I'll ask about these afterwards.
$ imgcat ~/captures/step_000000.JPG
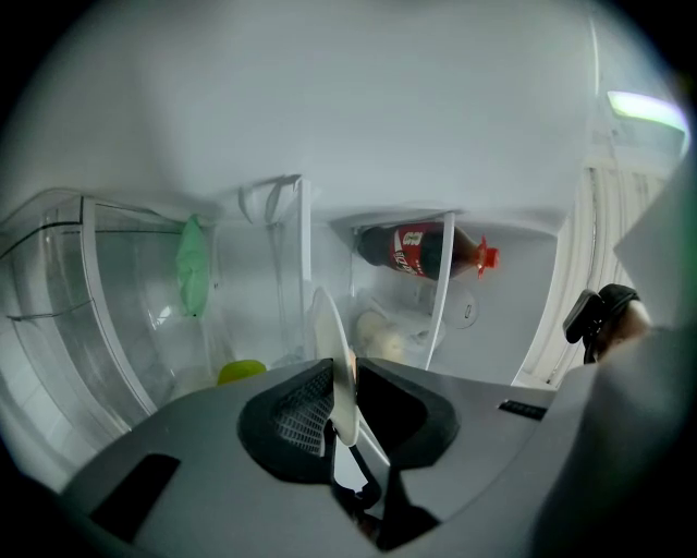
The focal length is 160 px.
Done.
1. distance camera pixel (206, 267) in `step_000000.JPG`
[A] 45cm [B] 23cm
B
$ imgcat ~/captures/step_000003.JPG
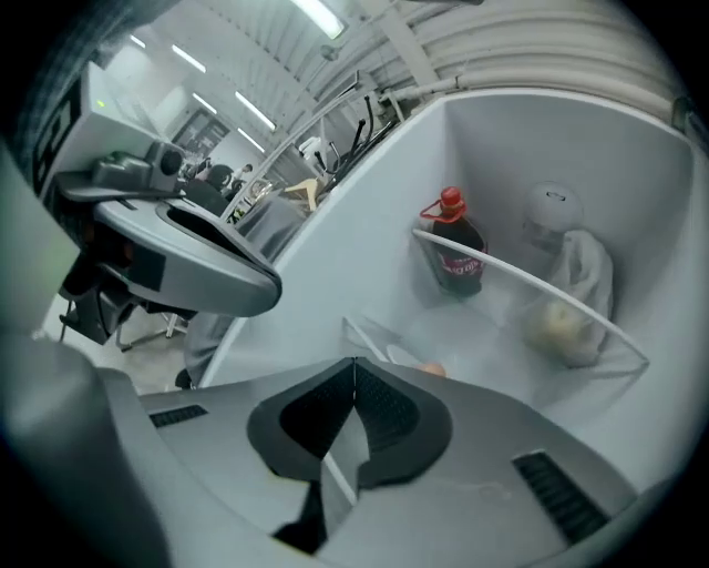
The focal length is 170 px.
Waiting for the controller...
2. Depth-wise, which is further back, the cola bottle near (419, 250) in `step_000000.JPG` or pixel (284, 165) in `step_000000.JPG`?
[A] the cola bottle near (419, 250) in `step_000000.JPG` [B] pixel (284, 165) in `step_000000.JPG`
A
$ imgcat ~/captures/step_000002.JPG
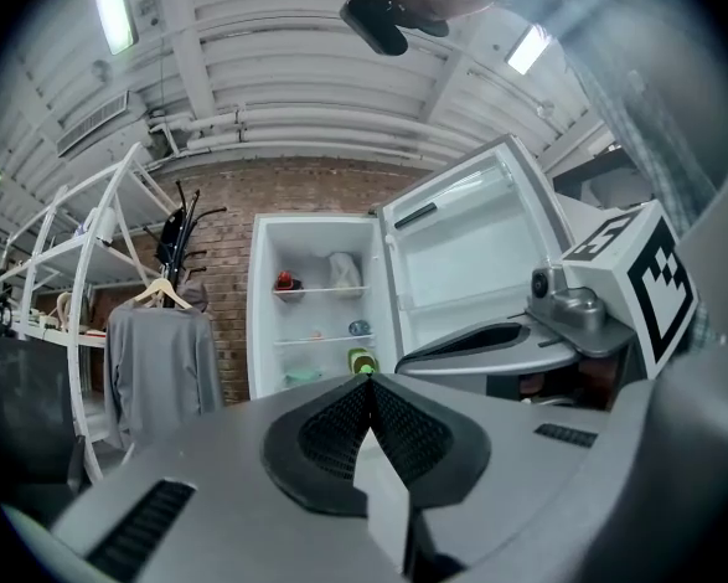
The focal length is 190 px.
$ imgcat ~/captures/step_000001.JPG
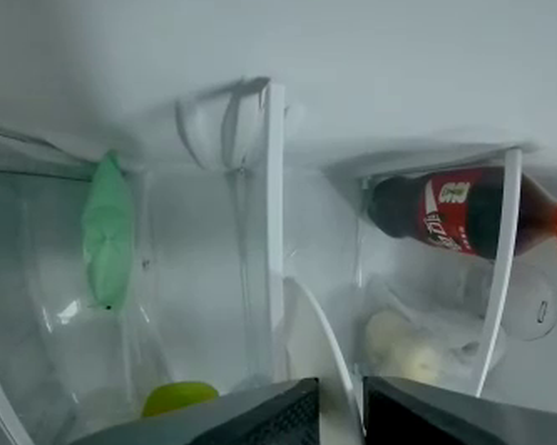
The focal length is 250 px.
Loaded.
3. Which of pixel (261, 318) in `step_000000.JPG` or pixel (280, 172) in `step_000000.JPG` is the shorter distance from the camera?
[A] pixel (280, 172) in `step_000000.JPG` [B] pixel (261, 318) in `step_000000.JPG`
A
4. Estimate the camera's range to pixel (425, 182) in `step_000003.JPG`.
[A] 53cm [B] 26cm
B
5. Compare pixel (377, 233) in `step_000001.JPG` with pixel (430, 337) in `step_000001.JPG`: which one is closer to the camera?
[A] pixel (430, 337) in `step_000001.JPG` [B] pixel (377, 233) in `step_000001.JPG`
A
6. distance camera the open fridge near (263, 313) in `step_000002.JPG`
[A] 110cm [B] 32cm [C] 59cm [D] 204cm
C
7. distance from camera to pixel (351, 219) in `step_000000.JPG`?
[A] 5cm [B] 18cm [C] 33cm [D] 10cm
C
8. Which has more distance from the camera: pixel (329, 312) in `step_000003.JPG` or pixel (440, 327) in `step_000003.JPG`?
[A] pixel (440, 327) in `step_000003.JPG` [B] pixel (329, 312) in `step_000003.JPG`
A
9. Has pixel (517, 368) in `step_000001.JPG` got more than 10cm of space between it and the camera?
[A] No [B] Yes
B
